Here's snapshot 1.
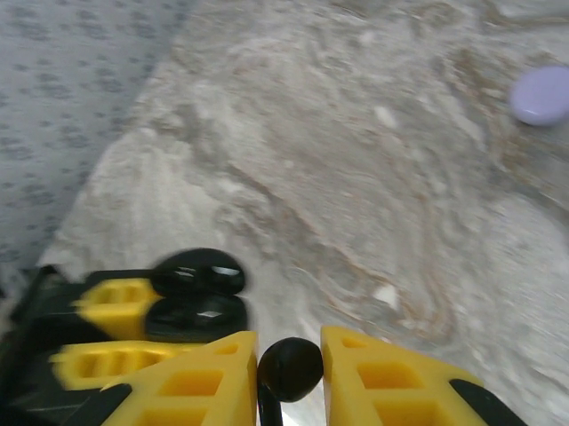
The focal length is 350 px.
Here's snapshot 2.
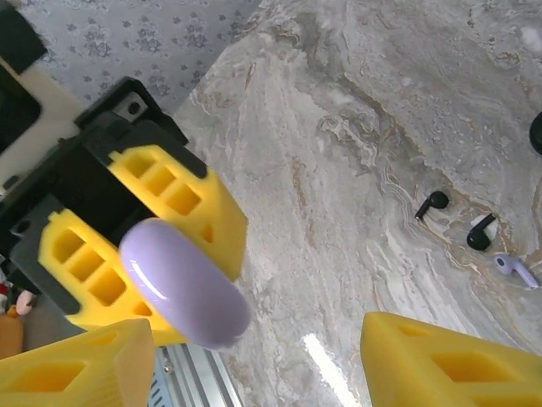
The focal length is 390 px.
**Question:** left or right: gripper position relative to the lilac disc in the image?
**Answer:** right

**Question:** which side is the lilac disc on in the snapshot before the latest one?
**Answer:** right

